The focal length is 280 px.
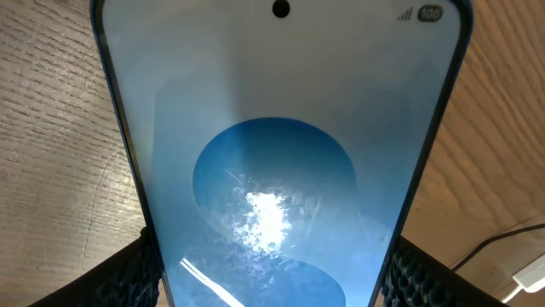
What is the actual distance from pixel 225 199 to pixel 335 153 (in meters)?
0.031

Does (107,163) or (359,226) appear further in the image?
(107,163)

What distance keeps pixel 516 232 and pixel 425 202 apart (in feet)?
0.697

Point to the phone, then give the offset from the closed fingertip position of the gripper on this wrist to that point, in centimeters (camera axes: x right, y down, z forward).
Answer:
(281, 162), offset (0.3, -3.2, -2.5)

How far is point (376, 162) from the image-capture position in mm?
71

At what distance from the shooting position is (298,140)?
0.068 m

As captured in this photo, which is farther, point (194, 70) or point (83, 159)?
point (83, 159)

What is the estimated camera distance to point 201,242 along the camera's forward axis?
0.267 feet

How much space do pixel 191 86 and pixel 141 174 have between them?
28 mm

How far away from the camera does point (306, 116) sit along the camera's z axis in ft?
0.214

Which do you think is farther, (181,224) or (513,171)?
(513,171)

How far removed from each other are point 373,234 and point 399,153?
2.7cm

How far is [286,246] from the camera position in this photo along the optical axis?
83 millimetres

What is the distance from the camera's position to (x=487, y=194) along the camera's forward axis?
0.895 ft

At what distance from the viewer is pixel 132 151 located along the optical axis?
70mm

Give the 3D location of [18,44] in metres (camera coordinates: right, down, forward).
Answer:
(-0.098, -0.042, 0.105)

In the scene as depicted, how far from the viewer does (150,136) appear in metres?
0.068

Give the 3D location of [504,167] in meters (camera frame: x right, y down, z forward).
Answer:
(0.212, 0.013, 0.252)
